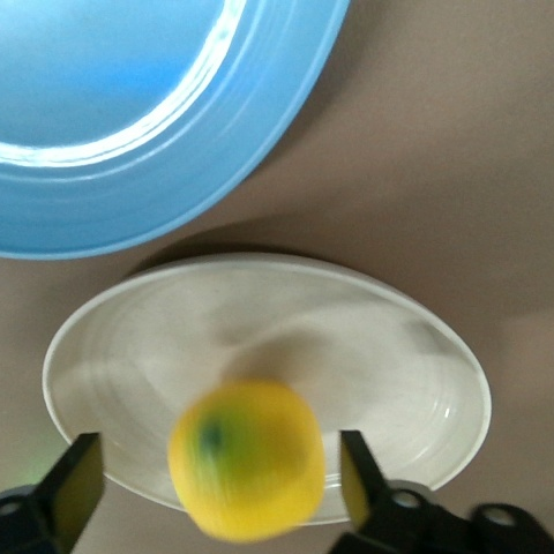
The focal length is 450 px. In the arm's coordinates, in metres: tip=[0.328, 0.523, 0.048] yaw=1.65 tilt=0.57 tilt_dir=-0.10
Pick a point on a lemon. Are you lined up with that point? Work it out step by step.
Lemon: at (247, 461)
Spot straight below the gripper: (223, 436)
Gap right in the image ≈ 0.010 m
Gap up in the image ≈ -0.004 m
Image right, in the arm's axes = (cos(yaw), sin(yaw)) = (cos(1.65), sin(1.65)) = (-0.079, 0.997)
Image up, in the arm's axes = (-sin(yaw), cos(yaw)) = (-0.997, -0.079)
Move = gap right * image right + gap up * image up = 0.010 * (-0.079, 0.997) + (-0.004) * (-0.997, -0.079) = (0.003, 0.010) m
Goal = tip + move = (0.328, 0.523) + (0.003, 0.010) = (0.331, 0.533) m
Distance to move = sqrt(0.003^2 + 0.010^2) = 0.010 m
Lined up (within 0.02 m)? 0.010 < 0.02, so yes
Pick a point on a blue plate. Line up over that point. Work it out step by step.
Blue plate: at (100, 115)
Spot straight below the gripper: (223, 436)
Gap right in the image ≈ -0.037 m
Gap up in the image ≈ 0.106 m
Image right, in the arm's axes = (cos(yaw), sin(yaw)) = (cos(1.65), sin(1.65)) = (-0.079, 0.997)
Image up, in the arm's axes = (-sin(yaw), cos(yaw)) = (-0.997, -0.079)
Move = gap right * image right + gap up * image up = -0.037 * (-0.079, 0.997) + 0.106 * (-0.997, -0.079) = (-0.103, -0.045) m
Goal = tip + move = (0.328, 0.523) + (-0.103, -0.045) = (0.225, 0.478) m
Distance to move = sqrt((-0.103)^2 + (-0.045)^2) = 0.112 m
Lined up before the move (within 0.02 m)? 0.112 >= 0.02, so no
